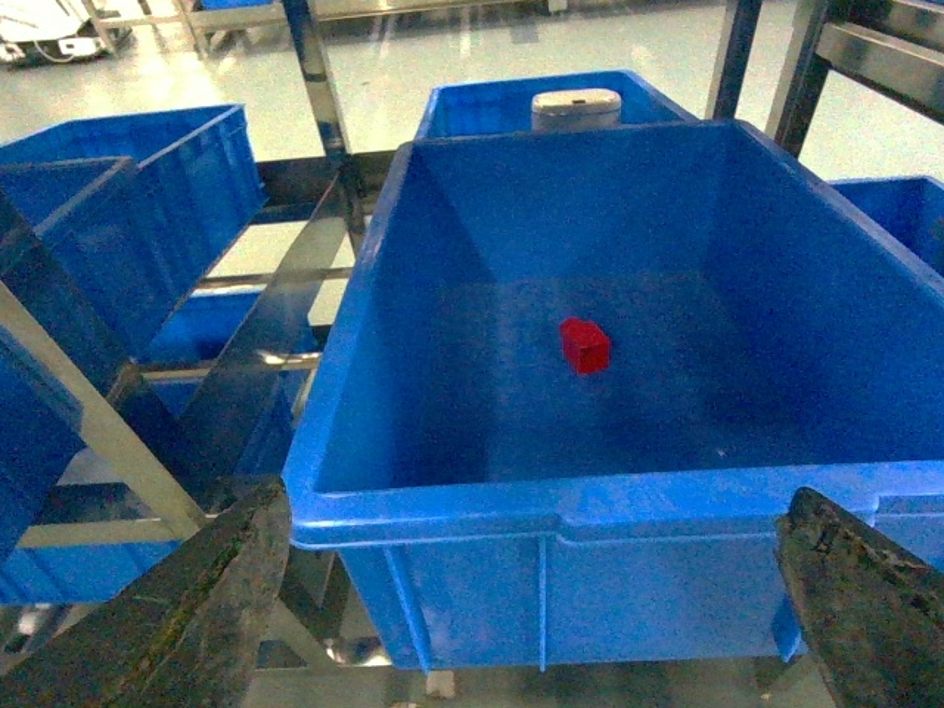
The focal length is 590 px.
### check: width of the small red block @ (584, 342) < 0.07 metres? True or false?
true

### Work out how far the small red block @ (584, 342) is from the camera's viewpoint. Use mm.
552 millimetres

